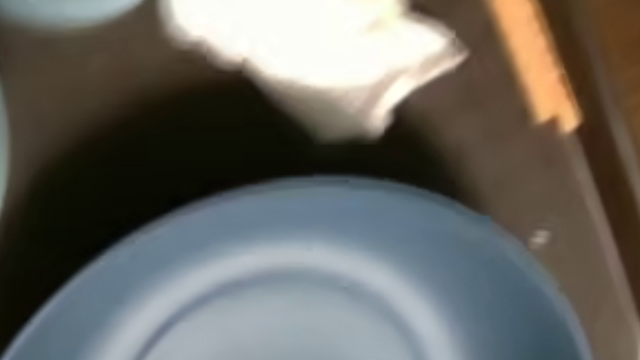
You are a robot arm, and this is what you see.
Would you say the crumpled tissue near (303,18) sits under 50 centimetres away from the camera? Yes.
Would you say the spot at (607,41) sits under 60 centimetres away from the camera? Yes.
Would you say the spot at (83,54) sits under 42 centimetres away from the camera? Yes.
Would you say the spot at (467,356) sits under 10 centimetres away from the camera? No.
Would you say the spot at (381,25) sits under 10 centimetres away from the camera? No.
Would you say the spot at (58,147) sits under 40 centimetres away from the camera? Yes.
